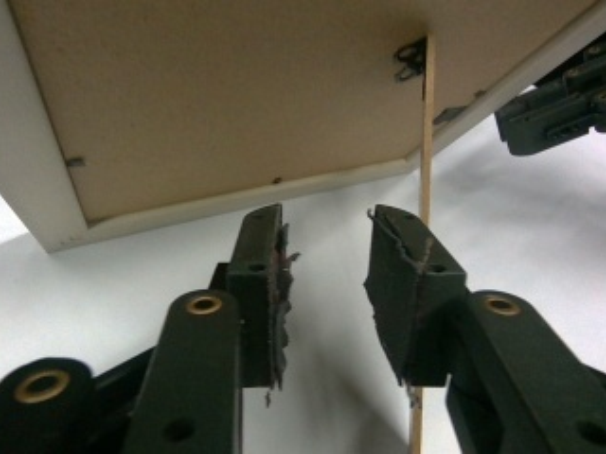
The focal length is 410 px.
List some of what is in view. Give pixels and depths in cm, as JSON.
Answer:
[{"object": "brown backing", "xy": [249, 93], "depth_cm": 14.8}]

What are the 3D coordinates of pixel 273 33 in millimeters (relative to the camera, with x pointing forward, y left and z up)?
(122, 9, 58)

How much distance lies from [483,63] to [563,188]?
0.681 ft

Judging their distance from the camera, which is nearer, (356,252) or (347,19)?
(347,19)

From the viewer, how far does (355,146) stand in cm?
23.6

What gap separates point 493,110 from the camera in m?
0.236

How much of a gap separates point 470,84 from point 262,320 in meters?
0.178

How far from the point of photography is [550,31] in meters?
0.182

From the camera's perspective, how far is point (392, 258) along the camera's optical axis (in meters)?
0.090

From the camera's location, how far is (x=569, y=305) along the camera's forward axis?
25.7cm

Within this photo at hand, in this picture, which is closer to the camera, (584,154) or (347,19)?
(347,19)

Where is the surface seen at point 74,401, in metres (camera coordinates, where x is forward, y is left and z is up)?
(0.054, 0.031, -0.024)

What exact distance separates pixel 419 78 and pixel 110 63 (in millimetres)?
130

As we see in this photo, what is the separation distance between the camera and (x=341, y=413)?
0.186 m

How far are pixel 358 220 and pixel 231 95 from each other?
14.7 centimetres

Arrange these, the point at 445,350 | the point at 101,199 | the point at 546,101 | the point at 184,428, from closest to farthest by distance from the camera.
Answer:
the point at 184,428, the point at 445,350, the point at 101,199, the point at 546,101

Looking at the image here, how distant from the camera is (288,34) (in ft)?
0.411

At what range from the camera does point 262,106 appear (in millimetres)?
160
